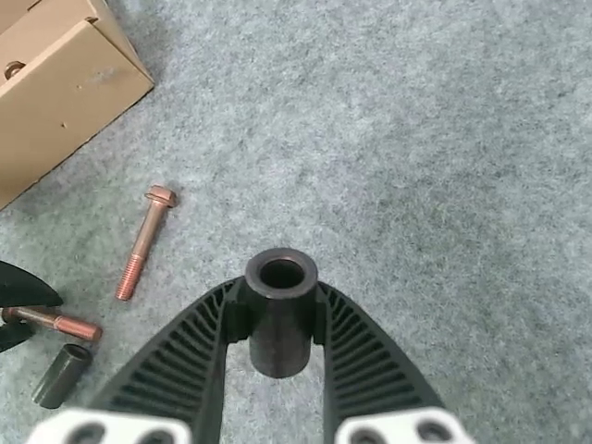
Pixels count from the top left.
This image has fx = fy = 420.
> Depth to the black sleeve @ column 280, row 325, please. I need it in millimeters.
114 millimeters
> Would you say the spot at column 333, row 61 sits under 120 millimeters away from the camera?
No
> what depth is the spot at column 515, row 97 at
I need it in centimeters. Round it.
23 centimeters
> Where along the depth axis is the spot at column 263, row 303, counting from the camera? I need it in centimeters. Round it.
11 centimeters
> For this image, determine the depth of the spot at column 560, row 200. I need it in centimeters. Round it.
21 centimeters
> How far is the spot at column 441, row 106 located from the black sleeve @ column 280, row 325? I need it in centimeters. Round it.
18 centimeters
